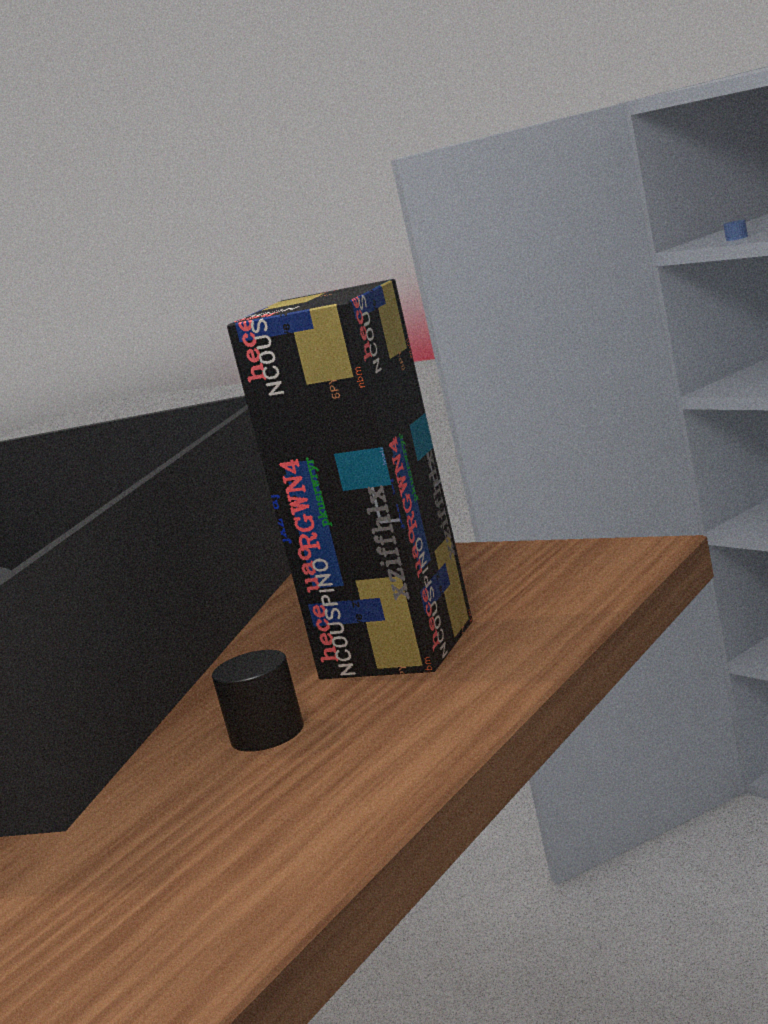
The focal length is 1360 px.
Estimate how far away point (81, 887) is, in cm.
57.8
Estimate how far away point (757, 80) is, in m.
1.428
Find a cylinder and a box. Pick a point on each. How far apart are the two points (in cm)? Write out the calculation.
Cylinder: pixel (258, 700), depth ≈ 66.5 cm
Box: pixel (354, 480), depth ≈ 69.6 cm
Offset in the image plane ≈ 11.8 cm
Depth offset = 69.6 - 66.5 = 3.1 cm
Straight-line distance = sqrt(offset in the image plane^2 + depth offset^2) = sqrt(11.8^2 + 3.1^2) = 12.2 cm
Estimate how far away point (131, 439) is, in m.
1.004
